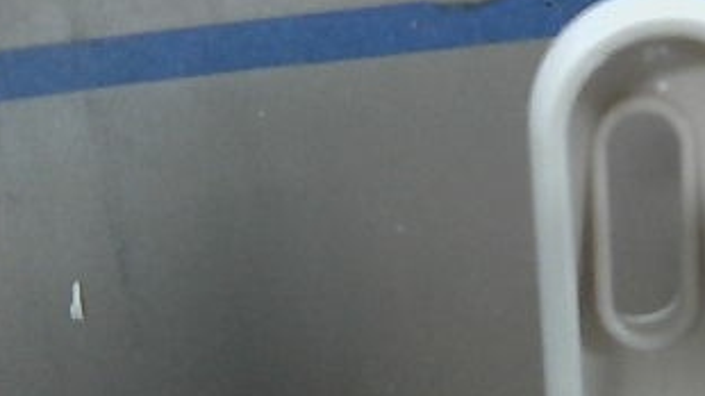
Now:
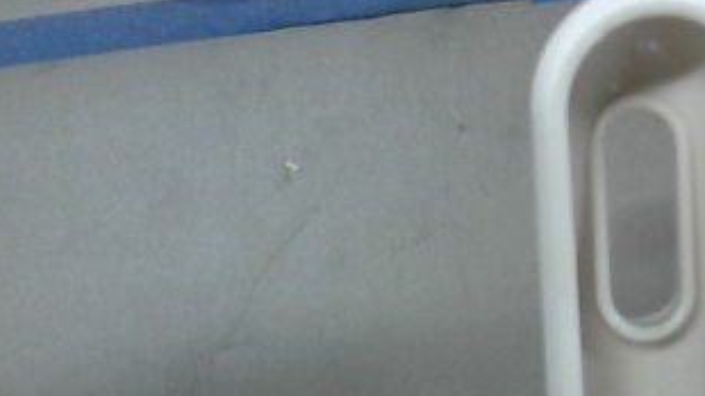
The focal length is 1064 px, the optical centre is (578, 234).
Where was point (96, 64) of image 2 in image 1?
out of view
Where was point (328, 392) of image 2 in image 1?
out of view
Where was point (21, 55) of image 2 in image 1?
out of view
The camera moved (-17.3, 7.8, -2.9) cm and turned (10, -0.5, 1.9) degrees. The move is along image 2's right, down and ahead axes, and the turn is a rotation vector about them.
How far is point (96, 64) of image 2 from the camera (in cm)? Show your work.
Match in image 1: out of view, so can't triangulate
Depth ≈ 23.5 cm
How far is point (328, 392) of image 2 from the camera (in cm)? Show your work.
Match in image 1: out of view, so can't triangulate
Depth ≈ 23.3 cm
